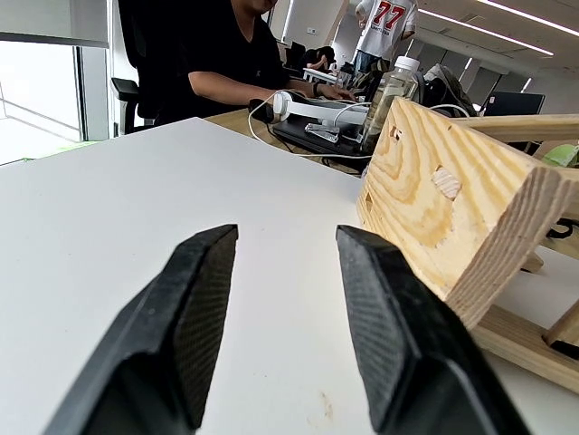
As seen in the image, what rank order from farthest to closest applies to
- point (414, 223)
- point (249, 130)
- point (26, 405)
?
point (249, 130)
point (414, 223)
point (26, 405)

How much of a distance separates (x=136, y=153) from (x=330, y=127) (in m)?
0.443

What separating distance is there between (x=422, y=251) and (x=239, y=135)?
17.63 inches

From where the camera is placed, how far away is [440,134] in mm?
230

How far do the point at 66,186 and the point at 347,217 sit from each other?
31.2 centimetres

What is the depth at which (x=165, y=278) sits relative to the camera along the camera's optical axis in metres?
0.062

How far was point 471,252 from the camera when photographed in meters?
0.167

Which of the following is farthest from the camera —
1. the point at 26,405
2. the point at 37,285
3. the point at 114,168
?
the point at 114,168

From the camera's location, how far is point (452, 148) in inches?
8.28

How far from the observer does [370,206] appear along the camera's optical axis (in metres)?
0.352

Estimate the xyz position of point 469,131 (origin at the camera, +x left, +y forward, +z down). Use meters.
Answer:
(-0.130, 0.197, -0.067)

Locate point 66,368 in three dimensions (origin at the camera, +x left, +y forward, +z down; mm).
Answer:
(112, 137, 72)

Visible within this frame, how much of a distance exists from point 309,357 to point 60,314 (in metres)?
0.152

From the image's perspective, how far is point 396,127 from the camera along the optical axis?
1.054 feet

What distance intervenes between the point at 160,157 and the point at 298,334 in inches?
11.95

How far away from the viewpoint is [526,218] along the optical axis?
0.149 m

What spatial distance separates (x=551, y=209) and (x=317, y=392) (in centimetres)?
16.2

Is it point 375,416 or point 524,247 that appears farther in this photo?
point 524,247

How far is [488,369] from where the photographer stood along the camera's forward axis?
52 millimetres

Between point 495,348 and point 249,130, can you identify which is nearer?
point 495,348

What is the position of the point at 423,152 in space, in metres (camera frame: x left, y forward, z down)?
(-0.124, 0.251, -0.067)

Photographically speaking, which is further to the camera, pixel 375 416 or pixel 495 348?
pixel 495 348

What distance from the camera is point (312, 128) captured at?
0.654 meters
